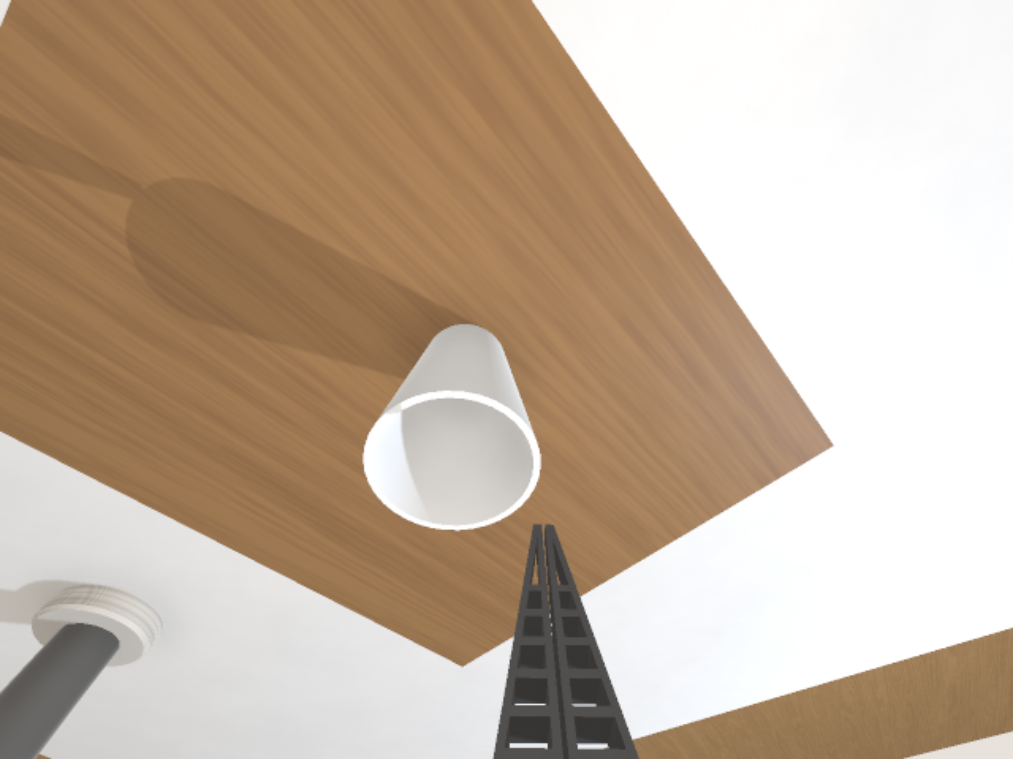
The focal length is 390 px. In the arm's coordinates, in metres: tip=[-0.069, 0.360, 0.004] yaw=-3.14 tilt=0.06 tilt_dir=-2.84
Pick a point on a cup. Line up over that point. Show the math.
Cup: pixel (455, 438)
Where the gripper would land: (529, 446)
Offset right in the picture ≈ -0.037 m
Offset up in the picture ≈ -0.031 m (as if seen from straight overhead; perspective puts the point's pixel above the landing spot)
Picture right, in the arm's axes = (cos(yaw), sin(yaw)) = (cos(-3.14), sin(-3.14)) = (-1.000, -0.002)
Picture up, in the arm's axes = (-sin(yaw), cos(yaw)) = (0.002, -1.000)
Move = offset right × picture right + offset up × picture up = -0.037 × (-1.000, -0.002) + (-0.031) × (0.002, -1.000) = (0.037, 0.031) m
New position = tip + move = (-0.069, 0.360) + (0.037, 0.031) = (-0.032, 0.391) m
Length of the move = √(0.037² + 0.031²) = 0.048 m
Lined up to begin with (within 0.02 m)? 0.048 ≥ 0.02, so no
